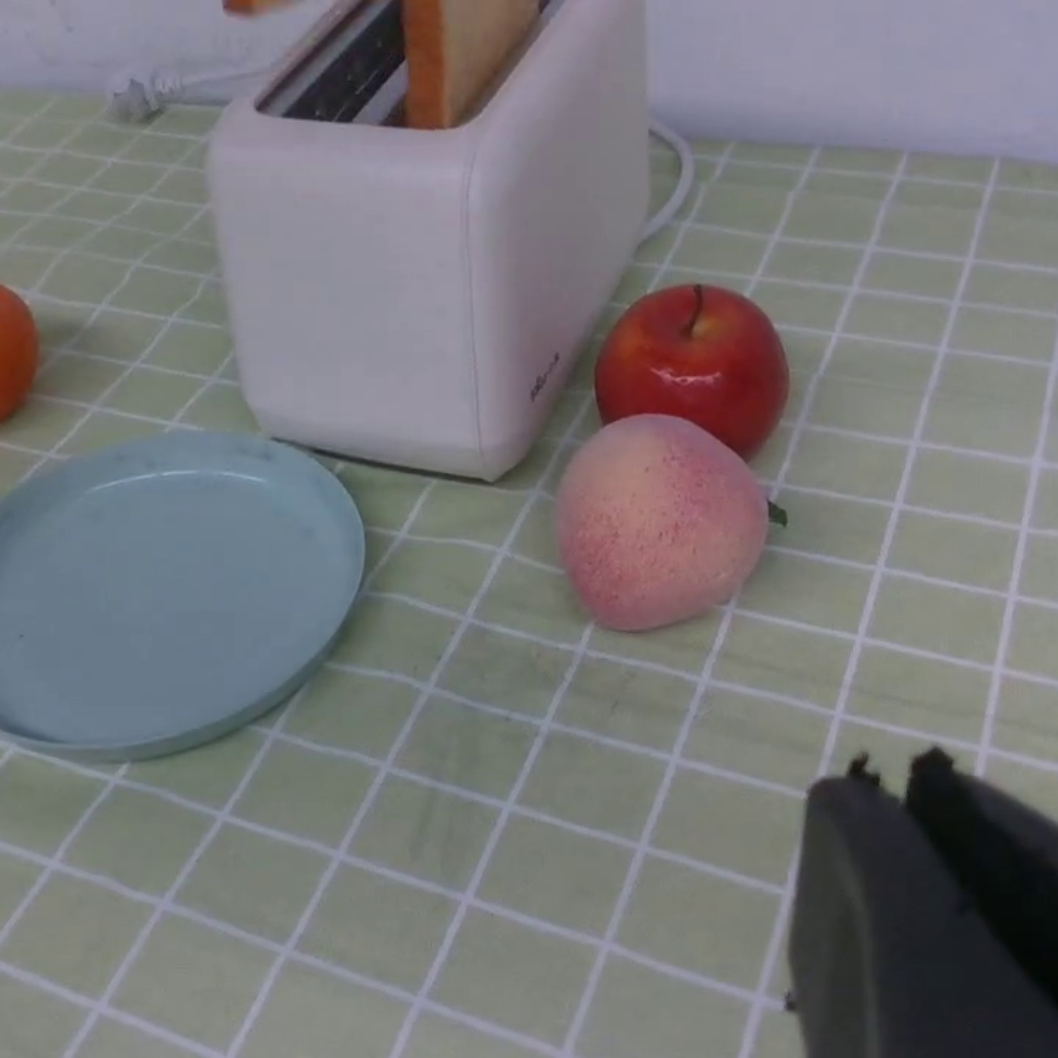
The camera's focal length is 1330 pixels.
width of the peach at pixel (664, 509) in scene: 0.077 meters
depth at the peach at pixel (664, 509): 0.483 meters
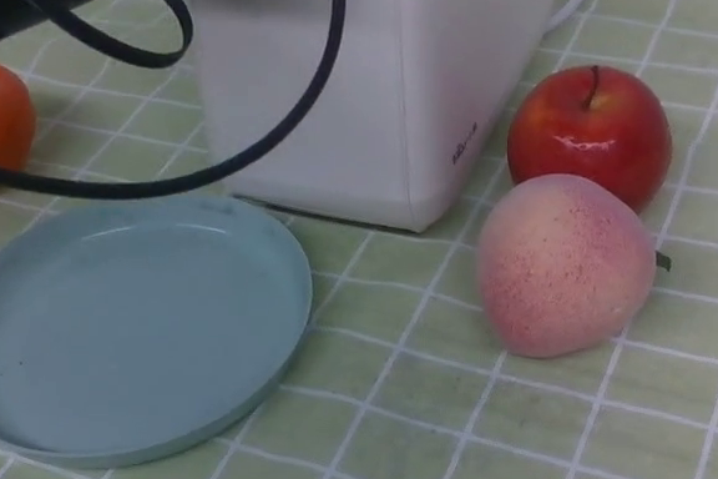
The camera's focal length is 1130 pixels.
depth at the peach at pixel (567, 258): 0.484 meters
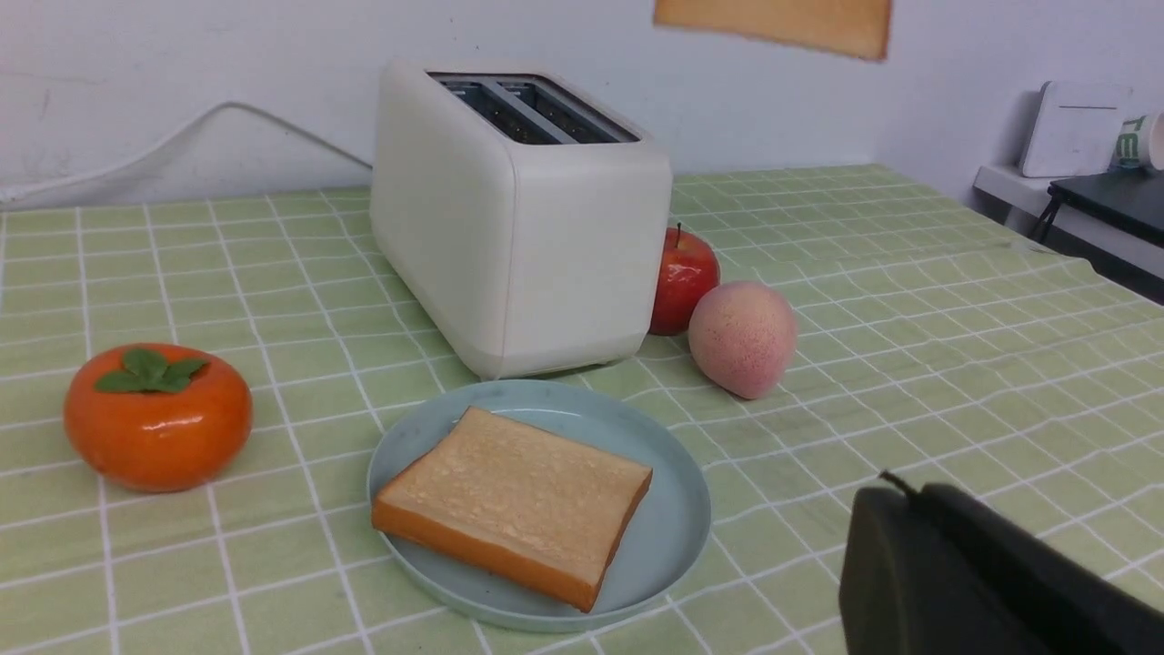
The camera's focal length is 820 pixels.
depth at the persimmon at pixel (159, 406): 0.388 meters
